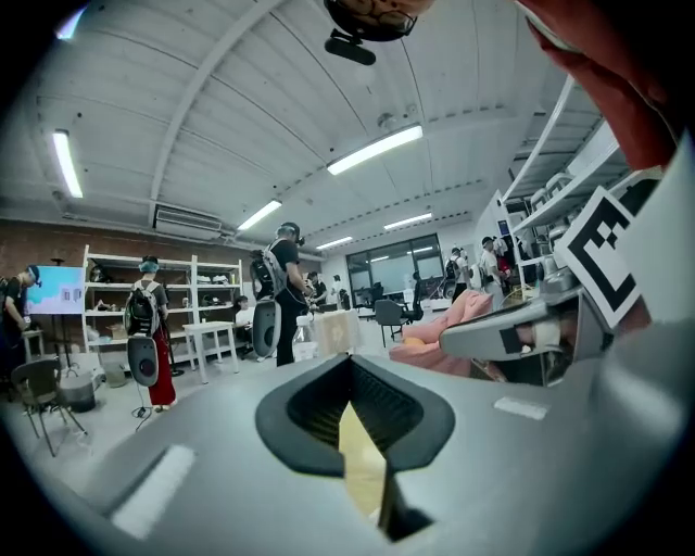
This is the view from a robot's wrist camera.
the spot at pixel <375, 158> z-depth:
2.15 m
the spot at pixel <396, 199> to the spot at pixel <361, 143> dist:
1.83 m
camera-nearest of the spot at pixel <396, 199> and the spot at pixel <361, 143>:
the spot at pixel <361, 143>
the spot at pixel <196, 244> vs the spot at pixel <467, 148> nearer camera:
the spot at pixel <467, 148>
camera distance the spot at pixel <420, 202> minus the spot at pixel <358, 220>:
-0.71 m
